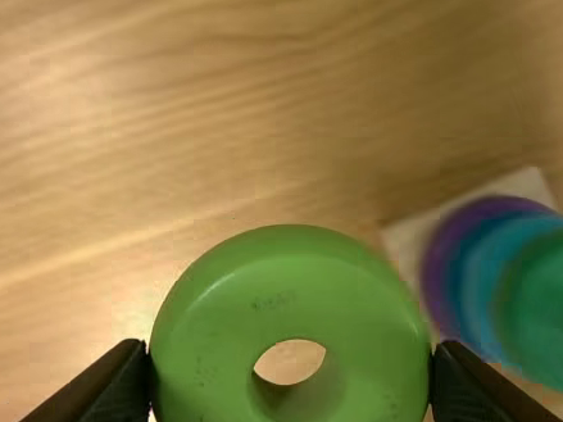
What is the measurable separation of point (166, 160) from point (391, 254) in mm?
124

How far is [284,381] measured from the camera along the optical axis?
0.268m

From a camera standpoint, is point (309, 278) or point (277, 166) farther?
point (277, 166)

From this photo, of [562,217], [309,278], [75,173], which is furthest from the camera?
[75,173]

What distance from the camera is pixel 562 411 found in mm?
272

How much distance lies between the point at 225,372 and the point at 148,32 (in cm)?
21.9

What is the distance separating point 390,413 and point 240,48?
0.213 m

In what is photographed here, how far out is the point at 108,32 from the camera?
257 millimetres

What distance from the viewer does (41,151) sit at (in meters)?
0.259

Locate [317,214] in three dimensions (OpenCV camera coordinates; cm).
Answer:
(1.9, 0.2, 26.4)

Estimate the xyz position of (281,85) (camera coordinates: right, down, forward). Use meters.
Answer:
(0.000, -0.066, 0.260)

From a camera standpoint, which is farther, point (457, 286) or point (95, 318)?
point (95, 318)

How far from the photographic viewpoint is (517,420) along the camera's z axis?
63 mm

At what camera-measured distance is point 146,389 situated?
0.089m

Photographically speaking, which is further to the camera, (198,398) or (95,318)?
(95,318)

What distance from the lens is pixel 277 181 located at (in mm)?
263

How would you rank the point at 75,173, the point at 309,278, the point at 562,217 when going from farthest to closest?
1. the point at 75,173
2. the point at 562,217
3. the point at 309,278

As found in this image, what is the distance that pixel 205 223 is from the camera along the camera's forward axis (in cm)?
26.3

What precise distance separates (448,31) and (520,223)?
0.120 m

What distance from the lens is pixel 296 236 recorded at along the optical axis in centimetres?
8.8

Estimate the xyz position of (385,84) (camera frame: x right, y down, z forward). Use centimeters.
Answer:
(5.4, -6.7, 26.1)

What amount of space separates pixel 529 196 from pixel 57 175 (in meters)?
0.239

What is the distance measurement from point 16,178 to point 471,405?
25.3cm
